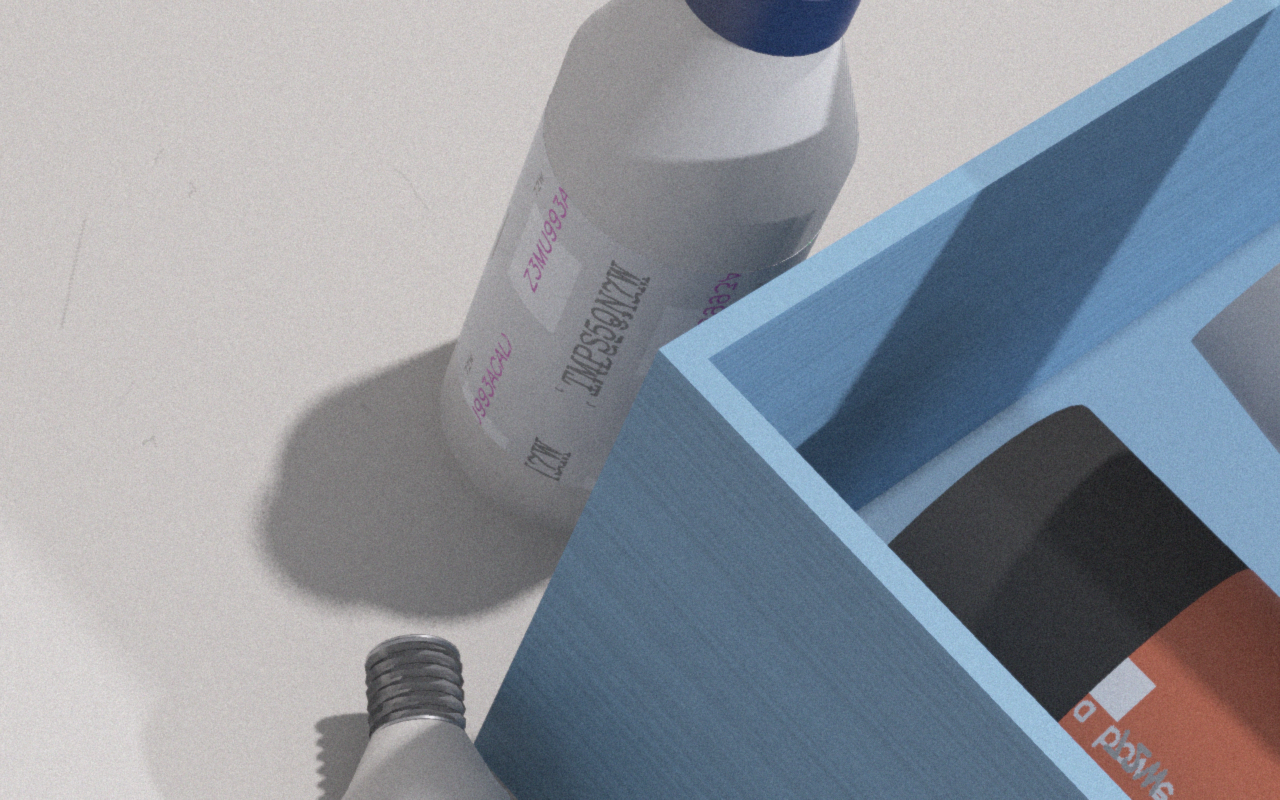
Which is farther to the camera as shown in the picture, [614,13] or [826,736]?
[614,13]

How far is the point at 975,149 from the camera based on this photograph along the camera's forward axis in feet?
2.100

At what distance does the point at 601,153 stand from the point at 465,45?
0.475 ft

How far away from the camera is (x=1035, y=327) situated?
1.837 feet

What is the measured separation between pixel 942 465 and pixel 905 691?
16.6cm

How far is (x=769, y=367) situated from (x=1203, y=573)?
87 mm

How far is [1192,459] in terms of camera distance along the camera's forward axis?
60.1 cm

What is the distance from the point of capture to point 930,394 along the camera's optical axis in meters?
0.541

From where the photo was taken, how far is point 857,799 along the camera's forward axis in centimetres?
44.1

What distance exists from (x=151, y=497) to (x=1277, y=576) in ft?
0.734

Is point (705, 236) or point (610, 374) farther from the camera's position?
point (610, 374)

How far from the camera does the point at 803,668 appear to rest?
17.15 inches

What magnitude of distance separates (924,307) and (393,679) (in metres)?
0.109

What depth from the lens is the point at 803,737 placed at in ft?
1.455

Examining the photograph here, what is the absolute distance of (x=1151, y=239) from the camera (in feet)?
1.883

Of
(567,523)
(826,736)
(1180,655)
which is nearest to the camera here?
(826,736)

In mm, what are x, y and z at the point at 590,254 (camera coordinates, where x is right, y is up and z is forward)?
(-8, 24, 493)

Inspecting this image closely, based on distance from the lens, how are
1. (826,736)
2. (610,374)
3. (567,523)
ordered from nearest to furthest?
(826,736), (610,374), (567,523)

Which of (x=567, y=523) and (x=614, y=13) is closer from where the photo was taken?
(x=614, y=13)

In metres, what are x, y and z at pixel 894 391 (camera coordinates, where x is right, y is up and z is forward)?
(0.045, 0.002, 0.520)

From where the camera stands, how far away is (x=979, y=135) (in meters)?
0.643

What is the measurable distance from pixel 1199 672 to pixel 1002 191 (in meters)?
0.083

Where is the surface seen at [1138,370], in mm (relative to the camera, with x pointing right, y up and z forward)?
(103, 6, 611)
